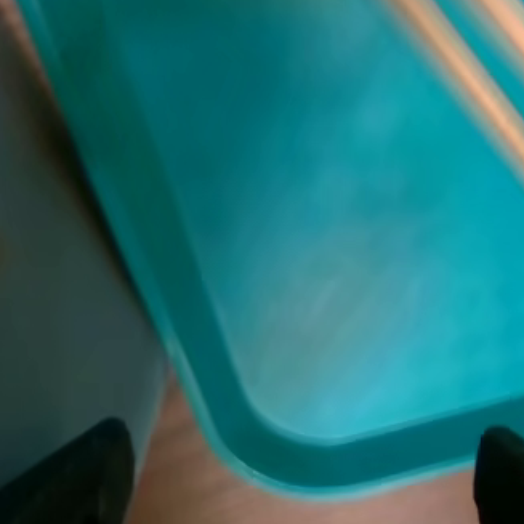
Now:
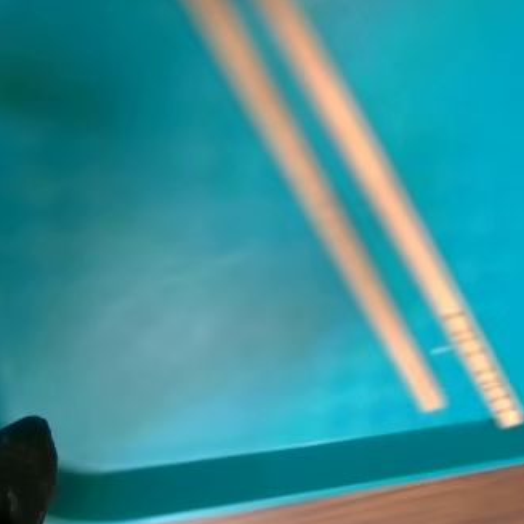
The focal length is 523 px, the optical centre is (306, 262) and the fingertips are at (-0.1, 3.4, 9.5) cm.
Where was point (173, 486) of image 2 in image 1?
[401, 446]
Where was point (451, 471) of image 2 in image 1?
out of view
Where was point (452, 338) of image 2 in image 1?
out of view
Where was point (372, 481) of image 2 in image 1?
out of view
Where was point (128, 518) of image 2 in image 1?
[365, 480]
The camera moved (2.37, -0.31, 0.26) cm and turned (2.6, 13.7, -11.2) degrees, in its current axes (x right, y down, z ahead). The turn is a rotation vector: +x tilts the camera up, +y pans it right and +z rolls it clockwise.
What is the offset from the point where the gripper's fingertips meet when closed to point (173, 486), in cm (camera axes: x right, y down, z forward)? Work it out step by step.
In image 1: (401, 446)
Lens distortion: small
With the camera's turn undone = (401, 446) rotated by (-2.6, -13.7, 11.2) degrees = (236, 475)
Disparity in x = 236 - 173 = 63 px
Pixels from centre = 236 - 306 = -70 px
Depth = (focal length × move right - pixels from centre × move ahead) / disparity = (523 × 2.37 - (-70) × 0.26) / 63 = (1239.51 - (-18.2)) / 63 = 1257.71 / 63 = 20.0 cm
Right of the camera = (x - centre x) × depth / focal length = (173 - 306) × 20.0 / 523 = -5.1 cm
Down from the camera = (y - centre y) × depth / focal length = (486 - 262) × 20.0 / 523 = 8.6 cm
Offset = (right, down, depth) - fingertips = (-5.1, 8.6, 20.0) - (-0.1, 3.4, 9.5) = (-5.0, 5.2, 10.5) cm
Would closing now pinch that exact spot? no
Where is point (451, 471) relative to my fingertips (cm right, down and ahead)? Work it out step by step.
In image 1: out of view, so can't triangulate
Depth by eye ≈ 22.0 cm
Right of the camera = (x - centre x) × depth / focal length = (451 - 306) × 22.0 / 523 = 6.1 cm
Down from the camera = (y - centre y) × depth / focal length = (471 - 262) × 22.0 / 523 = 8.8 cm
Offset = (right, down, depth) - fingertips = (6.1, 8.8, 22.0) - (-0.1, 3.4, 9.5) = (6.2, 5.4, 12.5) cm
Would closing now pinch that exact spot? no
